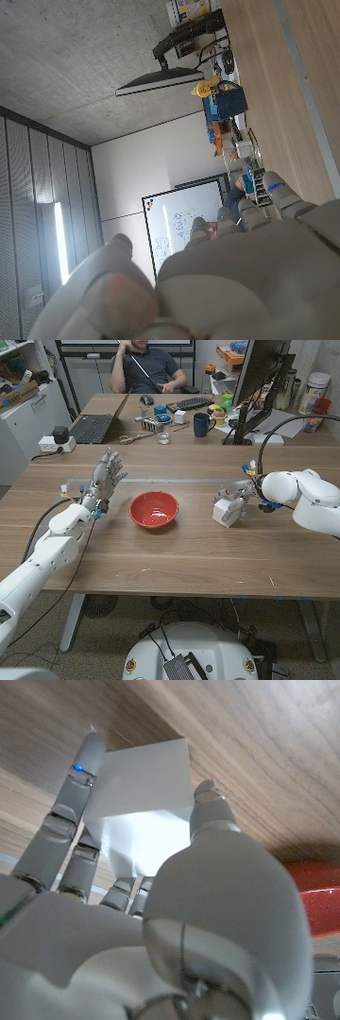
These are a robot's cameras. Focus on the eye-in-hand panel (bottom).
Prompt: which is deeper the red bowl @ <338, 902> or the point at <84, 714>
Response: the red bowl @ <338, 902>

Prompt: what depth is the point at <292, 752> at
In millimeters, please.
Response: 170 millimetres

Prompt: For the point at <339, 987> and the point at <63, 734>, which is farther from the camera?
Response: the point at <339, 987>

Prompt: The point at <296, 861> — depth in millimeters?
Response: 276 millimetres

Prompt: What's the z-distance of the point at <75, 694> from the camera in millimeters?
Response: 128 millimetres

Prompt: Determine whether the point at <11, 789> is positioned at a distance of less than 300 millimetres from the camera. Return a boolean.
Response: true

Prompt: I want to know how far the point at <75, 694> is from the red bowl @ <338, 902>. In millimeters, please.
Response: 364 millimetres

